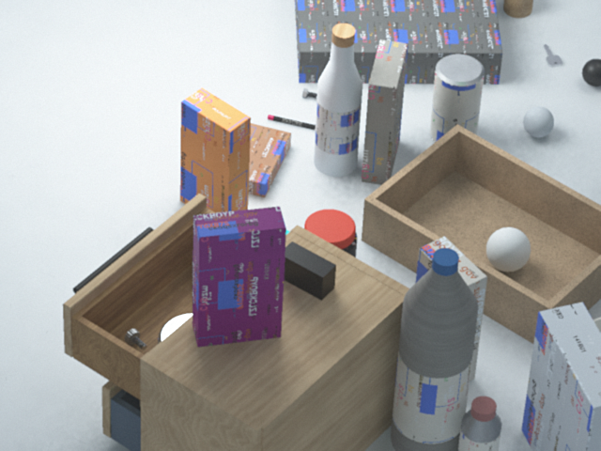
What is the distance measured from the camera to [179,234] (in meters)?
3.127

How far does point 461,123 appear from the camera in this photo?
3.500 meters

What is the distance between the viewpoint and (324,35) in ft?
11.856

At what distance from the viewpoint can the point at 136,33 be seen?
12.116 feet

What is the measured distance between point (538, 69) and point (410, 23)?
0.196m

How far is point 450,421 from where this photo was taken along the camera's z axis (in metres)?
3.070

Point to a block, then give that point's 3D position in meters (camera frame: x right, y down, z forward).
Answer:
(309, 271), at (0.010, 0.053, 2.993)

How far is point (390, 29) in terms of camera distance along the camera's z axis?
3629 mm

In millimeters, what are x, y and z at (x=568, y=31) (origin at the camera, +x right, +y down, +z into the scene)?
(390, -282, 3734)

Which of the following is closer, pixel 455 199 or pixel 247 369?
pixel 247 369

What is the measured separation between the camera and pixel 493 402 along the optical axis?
120.46 inches

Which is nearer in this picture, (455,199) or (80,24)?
(455,199)

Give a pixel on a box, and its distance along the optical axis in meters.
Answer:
(384, 112), 3.389 meters

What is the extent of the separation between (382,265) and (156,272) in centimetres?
37.4

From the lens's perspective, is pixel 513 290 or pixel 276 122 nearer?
pixel 513 290

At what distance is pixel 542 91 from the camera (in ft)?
11.922

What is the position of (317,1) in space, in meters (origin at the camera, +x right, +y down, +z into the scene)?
(0.025, -0.320, 3.668)

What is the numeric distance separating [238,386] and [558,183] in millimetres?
672

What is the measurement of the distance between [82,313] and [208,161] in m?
0.397
